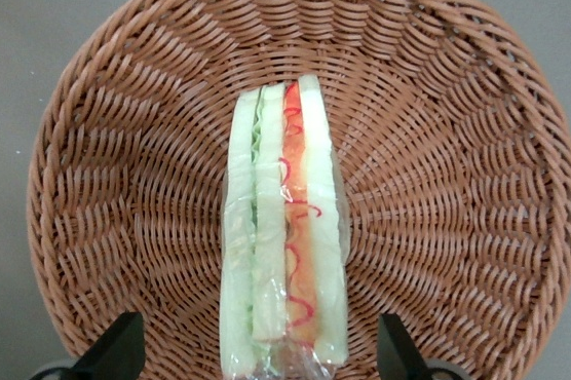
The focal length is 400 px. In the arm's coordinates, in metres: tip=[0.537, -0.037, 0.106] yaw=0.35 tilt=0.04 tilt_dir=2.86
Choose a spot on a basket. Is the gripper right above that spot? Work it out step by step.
Basket: at (455, 146)
Where the gripper would land: (263, 319)
Gap right in the picture ≈ 0.109 m
Gap up in the picture ≈ 0.067 m
Picture right, in the arm's axes = (cos(yaw), sin(yaw)) = (cos(0.35), sin(0.35)) = (0.939, 0.343)
Picture up, in the arm's axes = (-sin(yaw), cos(yaw)) = (-0.343, 0.939)
Move = gap right · picture right + gap up · picture up = 0.109 · (0.939, 0.343) + 0.067 · (-0.343, 0.939) = (0.079, 0.100) m
Goal = tip + move = (0.537, -0.037) + (0.079, 0.100) = (0.616, 0.063) m
Distance to move = √(0.079² + 0.100²) = 0.127 m
Lined up (within 0.02 m)? 0.127 ≥ 0.02, so no
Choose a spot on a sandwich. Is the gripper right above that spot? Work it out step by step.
Sandwich: at (281, 249)
Where the gripper would land: (263, 319)
Gap right in the picture ≈ 0.008 m
Gap up in the picture ≈ 0.030 m
Picture right, in the arm's axes = (cos(yaw), sin(yaw)) = (cos(0.35), sin(0.35)) = (0.939, 0.343)
Picture up, in the arm's axes = (-sin(yaw), cos(yaw)) = (-0.343, 0.939)
Move = gap right · picture right + gap up · picture up = 0.008 · (0.939, 0.343) + 0.030 · (-0.343, 0.939) = (-0.003, 0.031) m
Goal = tip + move = (0.537, -0.037) + (-0.003, 0.031) = (0.534, -0.006) m
Distance to move = √((-0.003)² + 0.031²) = 0.031 m
Lined up (within 0.02 m)? 0.031 ≥ 0.02, so no
